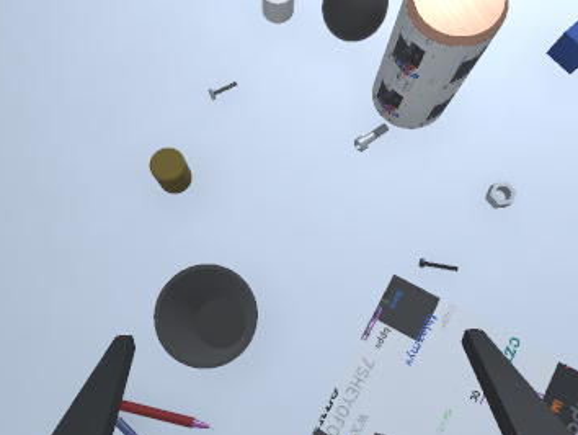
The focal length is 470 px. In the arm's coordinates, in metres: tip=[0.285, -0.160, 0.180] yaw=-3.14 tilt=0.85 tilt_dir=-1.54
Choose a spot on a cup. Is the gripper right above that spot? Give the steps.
Cup: at (206, 316)
Spot straight below the gripper: (286, 346)
Gap right in the image: about -0.066 m
Gap up in the image: about 0.025 m
Image right, in the arm's axes = (cos(yaw), sin(yaw)) = (cos(-3.14), sin(-3.14)) = (-1.000, -0.002)
Image up, in the arm's axes = (-sin(yaw), cos(yaw)) = (0.002, -1.000)
Move = gap right * image right + gap up * image up = -0.066 * (-1.000, -0.002) + 0.025 * (0.002, -1.000) = (0.066, -0.025) m
Goal = tip + move = (0.285, -0.160) + (0.066, -0.025) = (0.351, -0.185) m
Length of the move = sqrt(0.066^2 + (-0.025)^2) = 0.071 m
Lined up (within 0.02 m)? 0.071 >= 0.02, so no
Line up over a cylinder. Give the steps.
Cylinder: at (170, 170)
Spot straight below the gripper: (286, 346)
Gap right in the image: about -0.092 m
Gap up in the image: about 0.140 m
Image right, in the arm's axes = (cos(yaw), sin(yaw)) = (cos(-3.14), sin(-3.14)) = (-1.000, -0.002)
Image up, in the arm's axes = (-sin(yaw), cos(yaw)) = (0.002, -1.000)
Move = gap right * image right + gap up * image up = -0.092 * (-1.000, -0.002) + 0.140 * (0.002, -1.000) = (0.092, -0.140) m
Goal = tip + move = (0.285, -0.160) + (0.092, -0.140) = (0.377, -0.300) m
Length of the move = sqrt(0.092^2 + (-0.140)^2) = 0.168 m
Lined up to begin with (within 0.02 m)? 0.168 >= 0.02, so no
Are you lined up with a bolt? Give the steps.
Bolt: at (436, 265)
Spot straight below the gripper: (286, 346)
Gap right in the image: about 0.124 m
Gap up in the image: about 0.064 m
Image right, in the arm's axes = (cos(yaw), sin(yaw)) = (cos(-3.14), sin(-3.14)) = (-1.000, -0.002)
Image up, in the arm's axes = (-sin(yaw), cos(yaw)) = (0.002, -1.000)
Move = gap right * image right + gap up * image up = 0.124 * (-1.000, -0.002) + 0.064 * (0.002, -1.000) = (-0.124, -0.064) m
Goal = tip + move = (0.285, -0.160) + (-0.124, -0.064) = (0.161, -0.224) m
Length of the move = sqrt((-0.124)^2 + (-0.064)^2) = 0.140 m
Lined up (within 0.02 m)? 0.140 >= 0.02, so no
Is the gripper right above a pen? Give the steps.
Pen: at (162, 416)
Spot straight below the gripper: (286, 346)
Gap right in the image: about -0.099 m
Gap up in the image: about -0.052 m
Image right, in the arm's axes = (cos(yaw), sin(yaw)) = (cos(-3.14), sin(-3.14)) = (-1.000, -0.002)
Image up, in the arm's axes = (-sin(yaw), cos(yaw)) = (0.002, -1.000)
Move = gap right * image right + gap up * image up = -0.099 * (-1.000, -0.002) + (-0.052) * (0.002, -1.000) = (0.099, 0.052) m
Goal = tip + move = (0.285, -0.160) + (0.099, 0.052) = (0.384, -0.108) m
Length of the move = sqrt(0.099^2 + 0.052^2) = 0.112 m
Lined up (within 0.02 m)? 0.112 >= 0.02, so no
